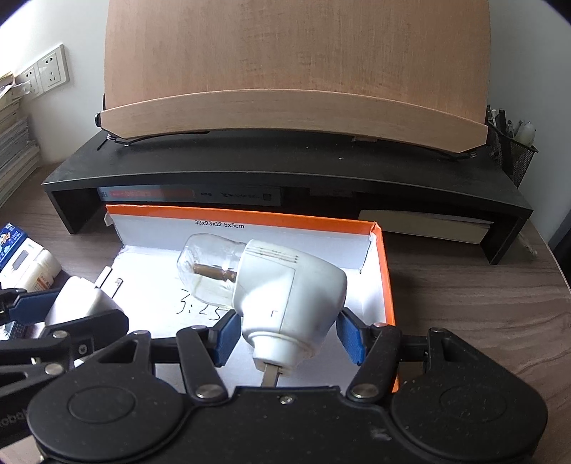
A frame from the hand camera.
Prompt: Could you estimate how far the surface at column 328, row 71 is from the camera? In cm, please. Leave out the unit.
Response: 18.2

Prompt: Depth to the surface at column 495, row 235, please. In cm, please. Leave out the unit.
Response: 20.5

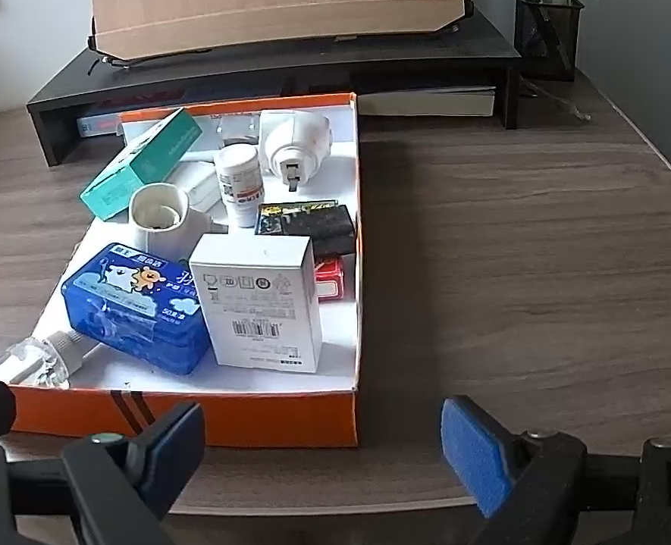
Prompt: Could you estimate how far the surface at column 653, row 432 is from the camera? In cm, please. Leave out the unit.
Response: 26.1

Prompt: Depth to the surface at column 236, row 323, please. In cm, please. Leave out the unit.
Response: 29.3

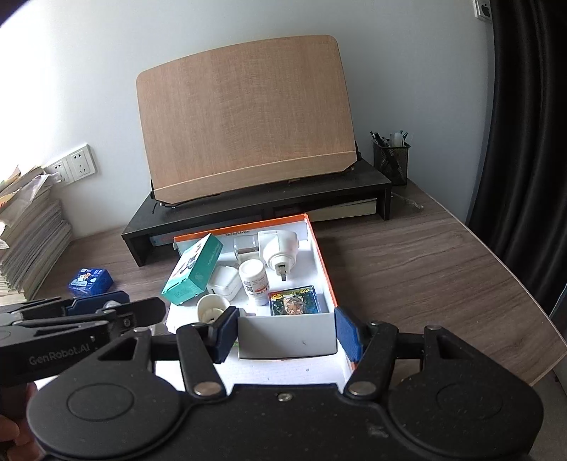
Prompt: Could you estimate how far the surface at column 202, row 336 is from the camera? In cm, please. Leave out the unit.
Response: 9.6

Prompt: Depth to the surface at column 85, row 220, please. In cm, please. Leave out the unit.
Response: 59.9

